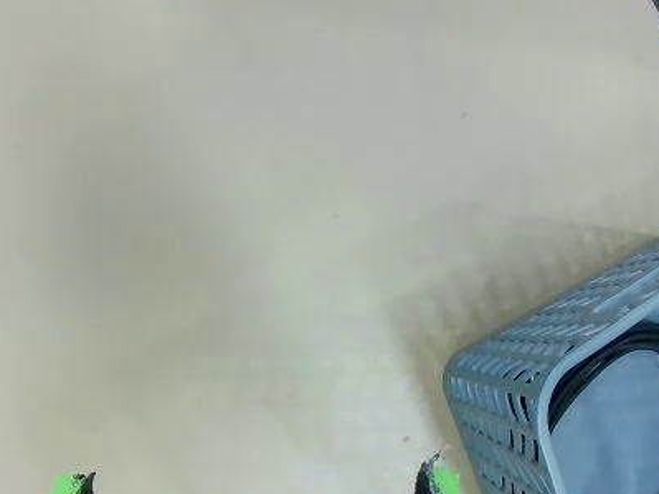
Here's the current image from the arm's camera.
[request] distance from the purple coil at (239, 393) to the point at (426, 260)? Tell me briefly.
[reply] I can't answer that: there isn't a purple coil in the photo.
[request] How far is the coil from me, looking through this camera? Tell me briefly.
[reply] Its depth is about 34.6 cm.
